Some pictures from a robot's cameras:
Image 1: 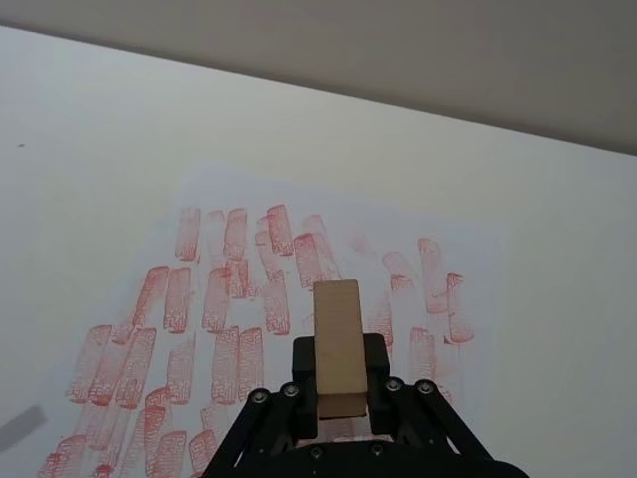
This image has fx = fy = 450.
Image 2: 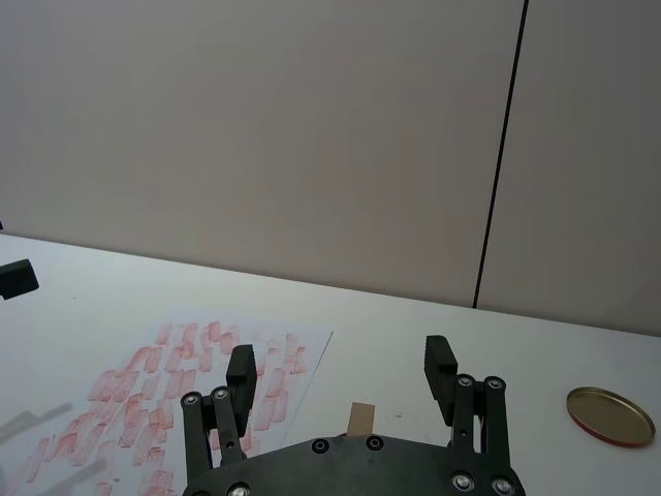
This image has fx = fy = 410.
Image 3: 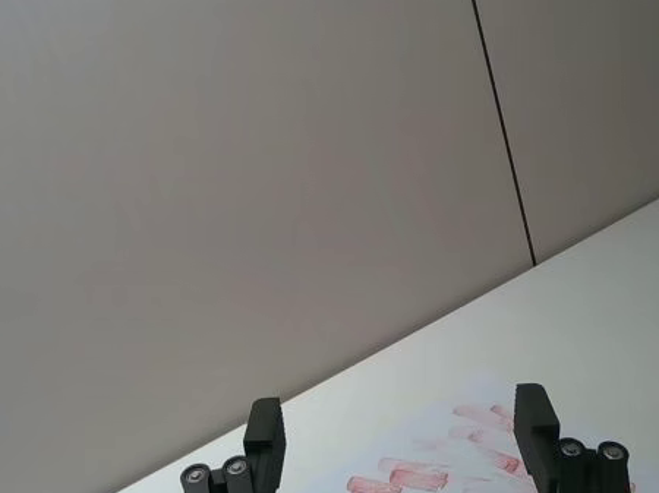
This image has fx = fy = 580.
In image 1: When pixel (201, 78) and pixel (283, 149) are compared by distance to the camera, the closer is pixel (283, 149).
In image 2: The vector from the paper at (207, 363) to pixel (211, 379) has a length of 3 cm.
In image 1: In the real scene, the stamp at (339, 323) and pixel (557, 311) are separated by 15 cm, point to point.
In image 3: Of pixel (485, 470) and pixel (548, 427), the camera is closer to pixel (548, 427).
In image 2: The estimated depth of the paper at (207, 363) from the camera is 42 cm.
